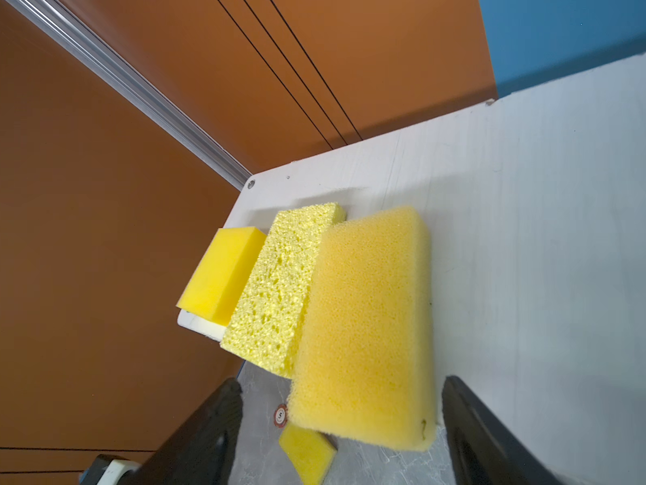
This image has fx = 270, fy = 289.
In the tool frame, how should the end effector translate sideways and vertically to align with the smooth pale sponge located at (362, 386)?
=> 0.011 m to the right / 0.027 m down.
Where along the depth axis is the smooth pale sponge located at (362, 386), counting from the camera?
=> 0.125 m.
